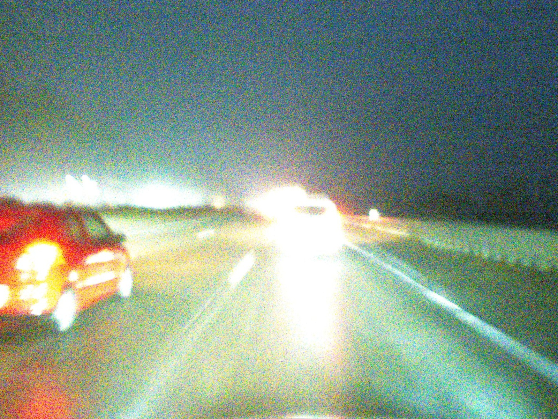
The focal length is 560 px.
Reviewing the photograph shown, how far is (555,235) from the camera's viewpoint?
41.8 feet

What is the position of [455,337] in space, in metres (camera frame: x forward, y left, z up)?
(6.84, -2.16, -1.49)

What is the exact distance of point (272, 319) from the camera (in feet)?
25.8

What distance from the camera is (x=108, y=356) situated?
19.2 feet

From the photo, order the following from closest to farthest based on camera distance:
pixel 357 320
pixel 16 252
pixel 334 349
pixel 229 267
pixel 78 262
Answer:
pixel 16 252
pixel 334 349
pixel 78 262
pixel 357 320
pixel 229 267

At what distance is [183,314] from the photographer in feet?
27.3

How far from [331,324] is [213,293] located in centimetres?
322

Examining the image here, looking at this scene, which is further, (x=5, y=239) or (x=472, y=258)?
(x=472, y=258)

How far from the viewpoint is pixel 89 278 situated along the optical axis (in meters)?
7.41

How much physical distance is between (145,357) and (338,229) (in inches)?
412

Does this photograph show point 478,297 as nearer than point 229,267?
Yes

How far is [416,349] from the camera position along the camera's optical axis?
630 cm

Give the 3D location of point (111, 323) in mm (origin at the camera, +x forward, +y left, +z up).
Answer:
(7547, 2227, -1441)

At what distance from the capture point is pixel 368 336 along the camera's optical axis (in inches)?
273

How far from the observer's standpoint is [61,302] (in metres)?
6.48

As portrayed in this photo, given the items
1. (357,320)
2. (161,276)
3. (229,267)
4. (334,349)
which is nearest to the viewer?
(334,349)

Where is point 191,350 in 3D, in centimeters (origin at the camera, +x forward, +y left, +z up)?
(620, 95, -146)

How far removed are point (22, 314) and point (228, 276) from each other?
7.18 metres

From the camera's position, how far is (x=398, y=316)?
323 inches

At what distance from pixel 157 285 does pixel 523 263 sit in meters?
9.51

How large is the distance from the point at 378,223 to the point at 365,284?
29676 mm

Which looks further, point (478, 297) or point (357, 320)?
point (478, 297)

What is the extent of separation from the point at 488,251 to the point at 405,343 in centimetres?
1211
